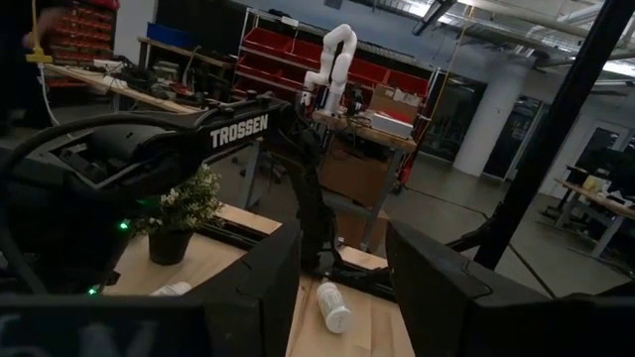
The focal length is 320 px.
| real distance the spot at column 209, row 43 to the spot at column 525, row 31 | 4.7 m |
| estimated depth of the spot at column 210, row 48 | 4.7 m |
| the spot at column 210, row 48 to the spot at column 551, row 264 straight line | 5.3 m |
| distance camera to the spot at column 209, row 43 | 4.7 m |
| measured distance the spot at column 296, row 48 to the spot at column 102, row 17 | 2.6 m |
